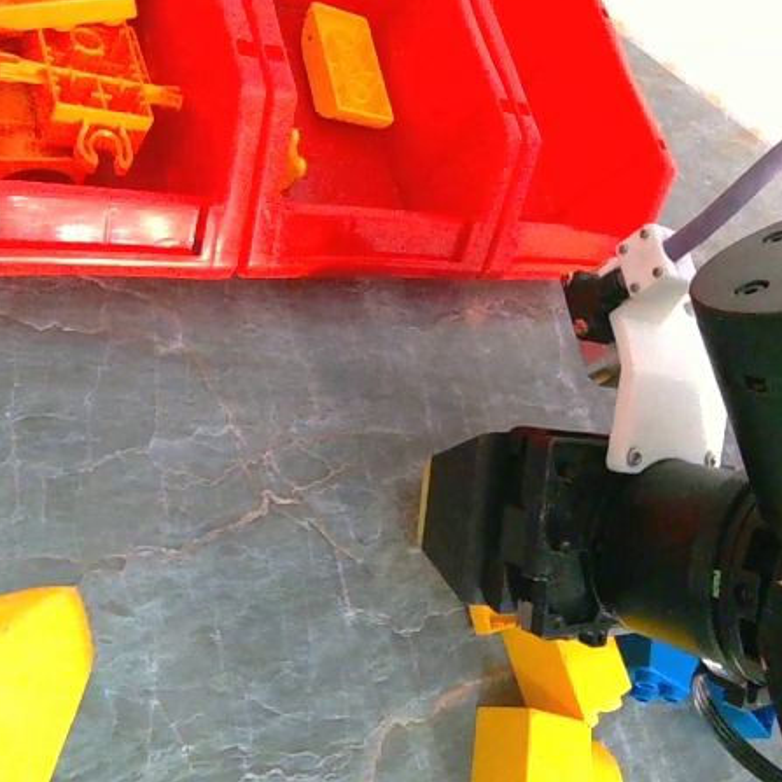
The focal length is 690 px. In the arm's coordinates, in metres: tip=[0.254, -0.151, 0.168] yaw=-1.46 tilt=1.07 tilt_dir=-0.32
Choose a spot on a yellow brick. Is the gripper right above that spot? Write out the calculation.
Yellow brick: pixel (340, 53)
Spot straight below the gripper: (115, 671)
Error right in the picture ~ 0.046 m
Error up in the picture ~ 0.274 m
Picture right, in the arm's axes = (cos(yaw), sin(yaw)) = (cos(-1.46), sin(-1.46)) = (0.111, -0.994)
Picture up, in the arm's axes = (-sin(yaw), cos(yaw)) = (0.994, 0.111)
Move = error right * picture right + error up * picture up = 0.046 * (0.111, -0.994) + 0.274 * (0.994, 0.111) = (0.277, -0.015) m
Target = tip + move = (0.254, -0.151) + (0.277, -0.015) = (0.531, -0.166) m
Length of the move = sqrt(0.277**2 + (-0.015)**2) = 0.277 m
Lined up (within 0.02 m)? 0.277 >= 0.02, so no
